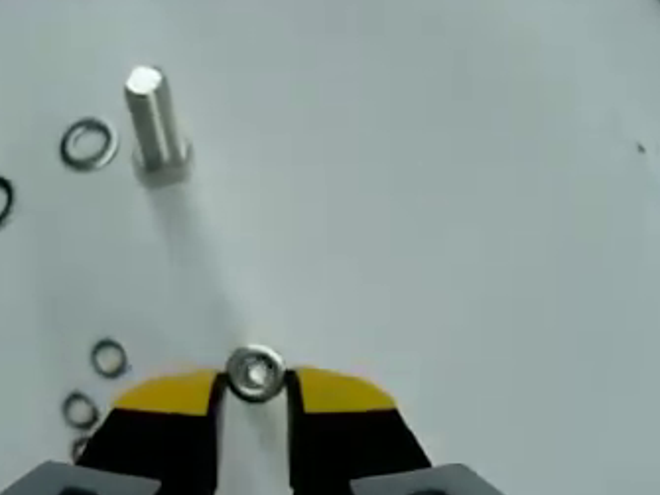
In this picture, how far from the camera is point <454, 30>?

30.7 centimeters.

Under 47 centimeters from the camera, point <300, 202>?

yes

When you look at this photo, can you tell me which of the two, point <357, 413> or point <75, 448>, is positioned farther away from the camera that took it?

Point <75, 448> is further away.

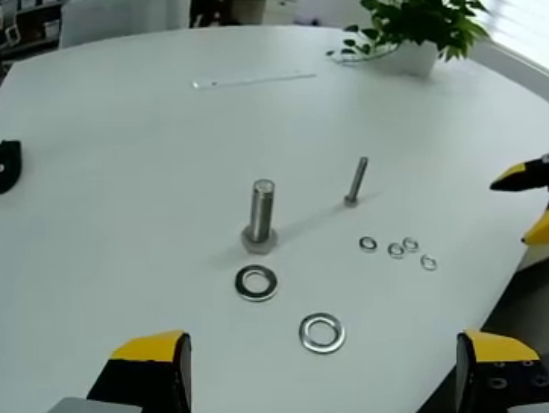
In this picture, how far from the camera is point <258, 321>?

24.2 centimeters.

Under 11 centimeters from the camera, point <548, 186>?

no

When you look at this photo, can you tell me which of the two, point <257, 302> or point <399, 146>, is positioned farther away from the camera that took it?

Point <399, 146> is further away.

